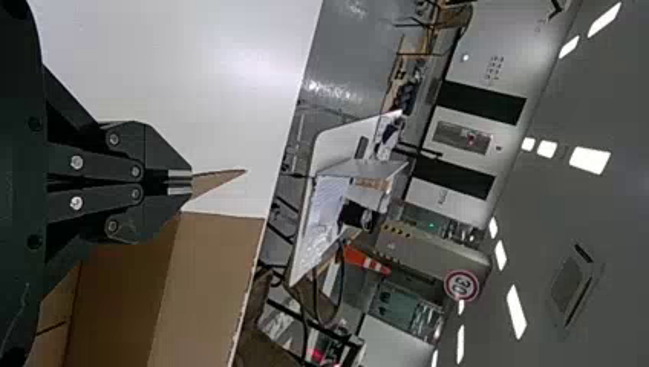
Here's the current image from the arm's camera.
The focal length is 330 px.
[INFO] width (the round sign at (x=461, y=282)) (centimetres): 44
